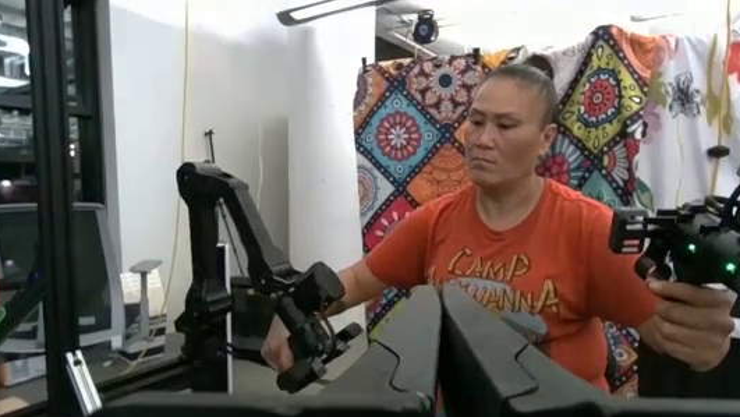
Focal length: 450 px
the spot at x=53, y=340 depth: 709 millimeters
the person seen at x=534, y=232 depth: 892 millimeters
the spot at x=254, y=179 depth: 3632 millimeters
the spot at x=446, y=261 depth: 962 millimeters
the spot at x=230, y=50 depth: 3446 millimeters
the spot at x=588, y=202 depth: 893 millimeters
range to the spot at x=36, y=59: 679 millimeters
